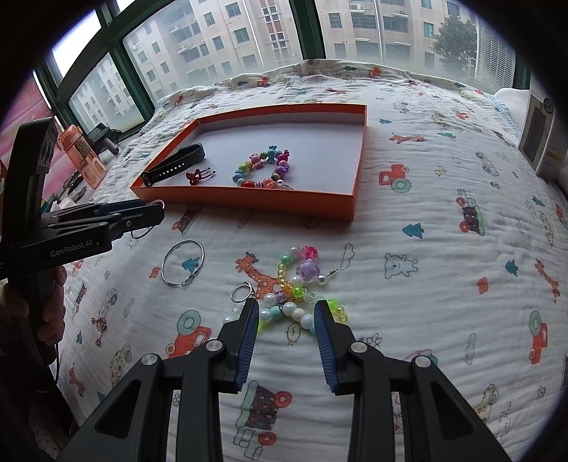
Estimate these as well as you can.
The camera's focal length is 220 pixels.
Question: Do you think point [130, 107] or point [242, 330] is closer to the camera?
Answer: That's point [242, 330].

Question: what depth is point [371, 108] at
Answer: Somewhere near 285 mm.

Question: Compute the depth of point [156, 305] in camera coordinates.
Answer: 167 mm.

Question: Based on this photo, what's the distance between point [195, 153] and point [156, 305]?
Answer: About 193 mm, straight-line.

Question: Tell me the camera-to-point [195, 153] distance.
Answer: Somewhere near 251 mm.

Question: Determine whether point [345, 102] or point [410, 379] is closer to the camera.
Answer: Looks like point [410, 379].

